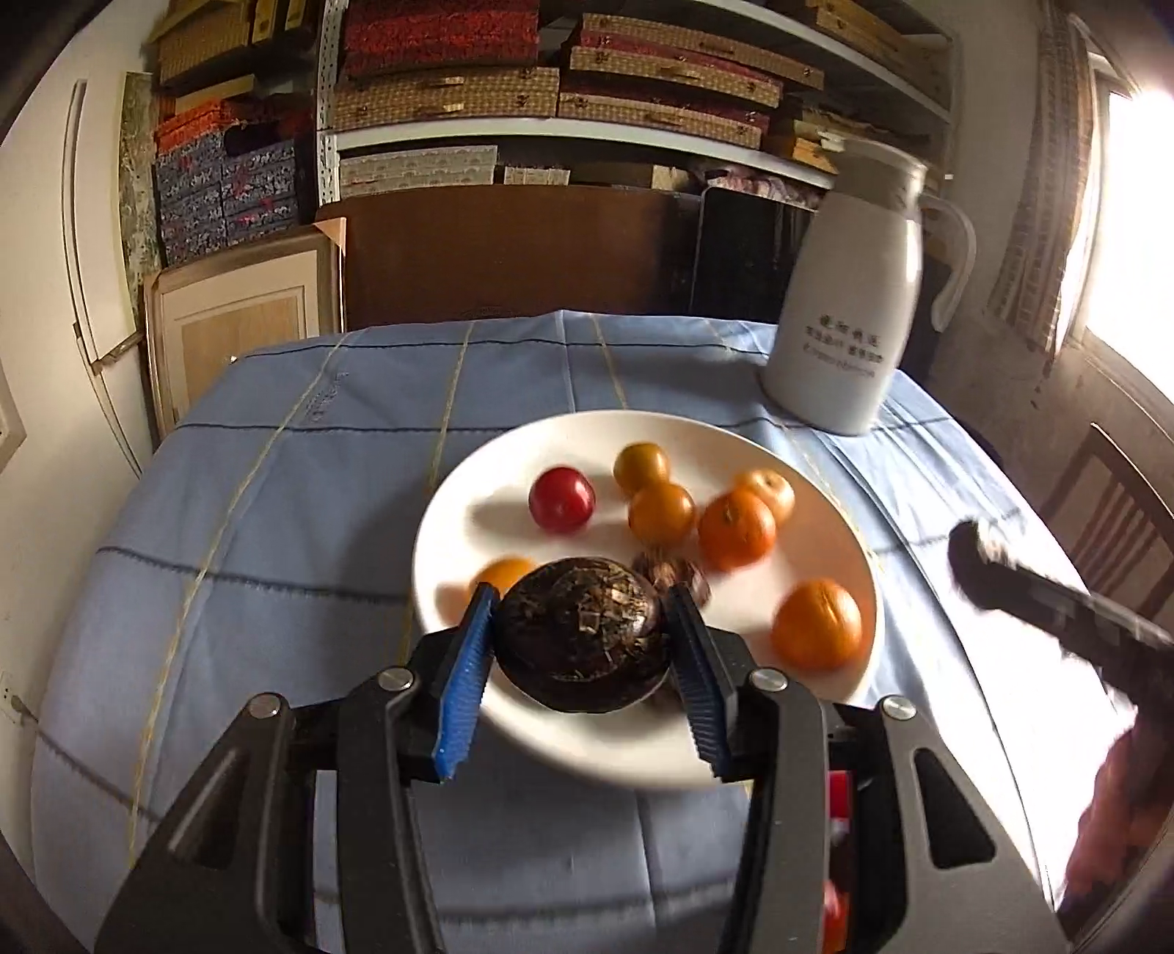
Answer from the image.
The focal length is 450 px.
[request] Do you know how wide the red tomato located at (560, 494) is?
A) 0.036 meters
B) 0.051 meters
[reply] A
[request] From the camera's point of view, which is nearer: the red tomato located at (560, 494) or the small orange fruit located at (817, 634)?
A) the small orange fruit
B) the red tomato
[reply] A
